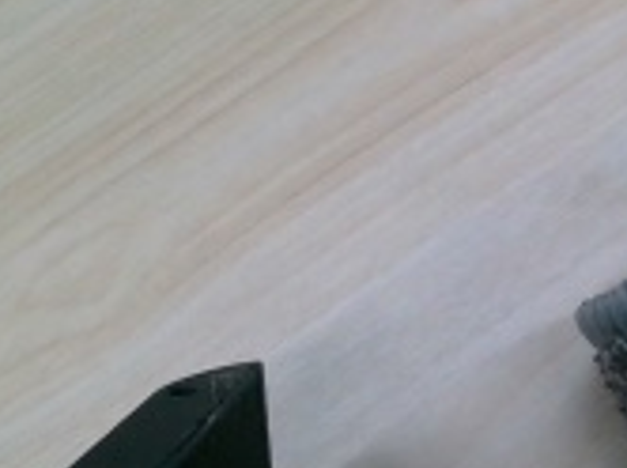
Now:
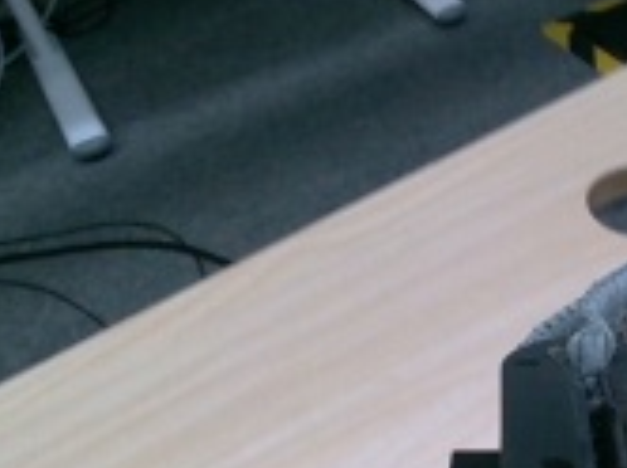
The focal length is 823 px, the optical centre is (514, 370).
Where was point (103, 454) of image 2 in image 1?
out of view
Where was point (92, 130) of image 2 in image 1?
out of view
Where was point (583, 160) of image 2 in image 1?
out of view
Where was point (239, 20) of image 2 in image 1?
out of view
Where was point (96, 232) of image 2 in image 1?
out of view
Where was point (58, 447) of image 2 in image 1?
out of view
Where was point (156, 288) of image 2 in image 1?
out of view
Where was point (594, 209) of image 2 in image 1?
out of view
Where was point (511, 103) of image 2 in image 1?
out of view
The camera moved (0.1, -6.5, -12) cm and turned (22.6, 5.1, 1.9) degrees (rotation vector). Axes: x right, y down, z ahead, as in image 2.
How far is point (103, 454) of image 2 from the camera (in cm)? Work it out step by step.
Match in image 1: out of view, so can't triangulate
Depth by eye ≈ 29.8 cm
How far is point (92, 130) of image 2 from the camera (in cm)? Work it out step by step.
Match in image 1: out of view, so can't triangulate
Depth by eye ≈ 148.0 cm
